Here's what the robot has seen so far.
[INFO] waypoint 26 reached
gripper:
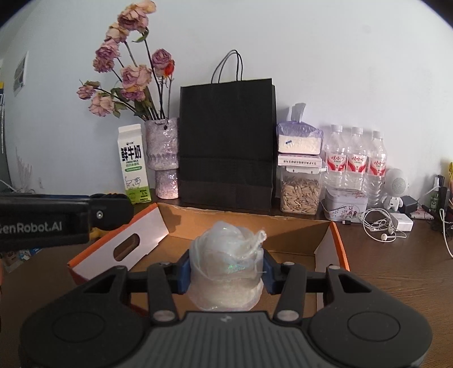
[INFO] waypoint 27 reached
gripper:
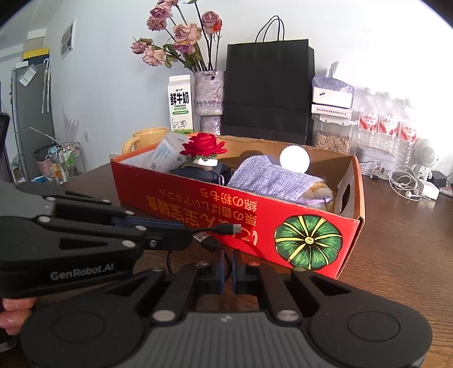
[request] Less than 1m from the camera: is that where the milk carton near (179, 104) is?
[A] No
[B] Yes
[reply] [B] Yes
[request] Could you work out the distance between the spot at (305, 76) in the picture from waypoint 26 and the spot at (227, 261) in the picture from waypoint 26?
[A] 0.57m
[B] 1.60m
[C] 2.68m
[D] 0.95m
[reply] [A] 0.57m
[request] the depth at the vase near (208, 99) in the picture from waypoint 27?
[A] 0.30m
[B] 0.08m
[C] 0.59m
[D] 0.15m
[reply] [C] 0.59m
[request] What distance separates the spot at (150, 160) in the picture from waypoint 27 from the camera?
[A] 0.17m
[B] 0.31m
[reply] [B] 0.31m
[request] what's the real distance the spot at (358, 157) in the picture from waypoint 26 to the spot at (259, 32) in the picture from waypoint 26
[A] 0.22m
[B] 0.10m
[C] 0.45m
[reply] [C] 0.45m
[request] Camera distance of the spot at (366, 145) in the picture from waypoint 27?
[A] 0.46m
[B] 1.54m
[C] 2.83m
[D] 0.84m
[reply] [A] 0.46m
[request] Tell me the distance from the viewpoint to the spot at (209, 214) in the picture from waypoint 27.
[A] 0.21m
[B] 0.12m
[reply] [A] 0.21m
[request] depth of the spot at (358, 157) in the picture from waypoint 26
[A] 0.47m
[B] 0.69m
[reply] [A] 0.47m
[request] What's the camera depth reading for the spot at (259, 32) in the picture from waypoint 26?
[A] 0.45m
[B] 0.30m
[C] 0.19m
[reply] [A] 0.45m
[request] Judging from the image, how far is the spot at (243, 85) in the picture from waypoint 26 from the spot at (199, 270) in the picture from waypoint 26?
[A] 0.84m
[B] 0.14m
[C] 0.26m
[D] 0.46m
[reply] [D] 0.46m
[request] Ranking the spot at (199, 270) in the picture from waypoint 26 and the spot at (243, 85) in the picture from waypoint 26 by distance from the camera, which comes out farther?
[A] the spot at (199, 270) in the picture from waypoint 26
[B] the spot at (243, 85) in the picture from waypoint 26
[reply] [B] the spot at (243, 85) in the picture from waypoint 26
